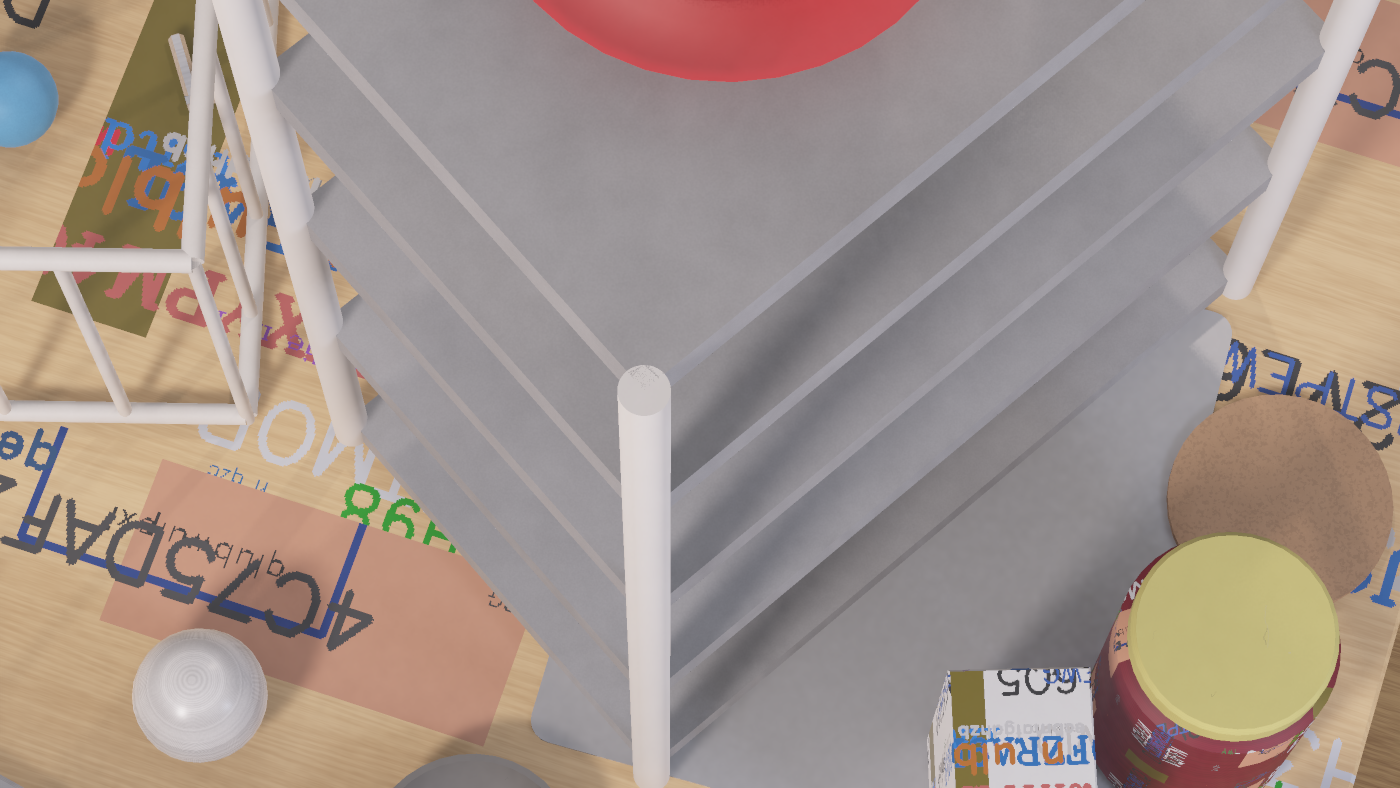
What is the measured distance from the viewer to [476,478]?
1512 mm

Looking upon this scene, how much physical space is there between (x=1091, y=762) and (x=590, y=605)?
207mm

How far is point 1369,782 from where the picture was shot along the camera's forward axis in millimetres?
2336

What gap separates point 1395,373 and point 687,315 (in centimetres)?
64.5

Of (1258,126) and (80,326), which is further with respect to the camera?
(1258,126)

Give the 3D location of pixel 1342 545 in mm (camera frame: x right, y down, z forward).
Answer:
(280, 66, 1655)

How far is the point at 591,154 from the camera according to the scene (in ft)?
3.726

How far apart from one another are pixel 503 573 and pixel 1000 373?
247 millimetres

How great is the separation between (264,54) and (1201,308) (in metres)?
0.571

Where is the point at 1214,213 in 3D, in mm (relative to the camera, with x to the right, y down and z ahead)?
(210, -74, 1549)

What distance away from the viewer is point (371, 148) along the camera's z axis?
127.5 centimetres

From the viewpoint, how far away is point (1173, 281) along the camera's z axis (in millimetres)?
1678

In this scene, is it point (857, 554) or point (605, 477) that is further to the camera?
point (857, 554)

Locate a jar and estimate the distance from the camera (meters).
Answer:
(1214,666), 1.485 meters

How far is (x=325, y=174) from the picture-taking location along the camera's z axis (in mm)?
1709

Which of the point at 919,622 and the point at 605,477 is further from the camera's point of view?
the point at 919,622

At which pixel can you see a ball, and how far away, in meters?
[199,695], 1.579 meters

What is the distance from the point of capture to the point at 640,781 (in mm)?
1612

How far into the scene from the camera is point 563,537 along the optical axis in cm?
150.5
